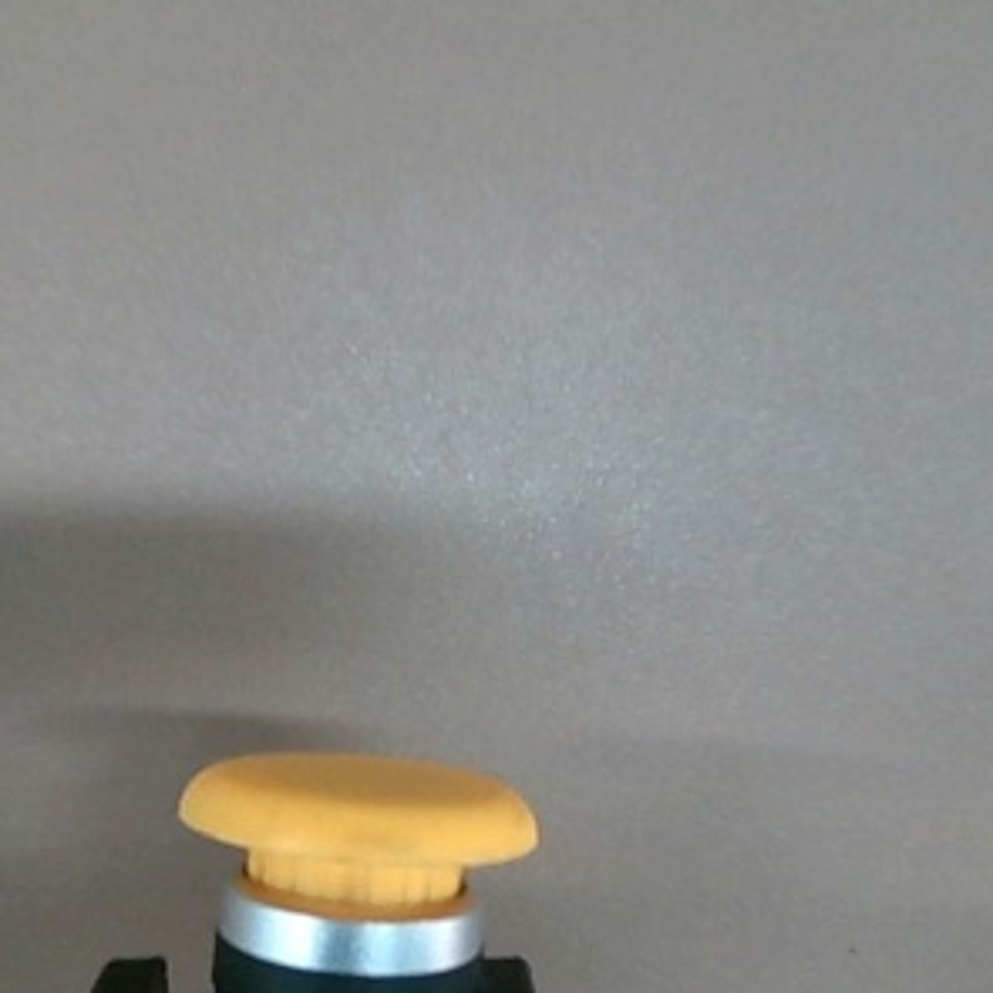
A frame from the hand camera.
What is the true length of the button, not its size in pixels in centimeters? 3.9
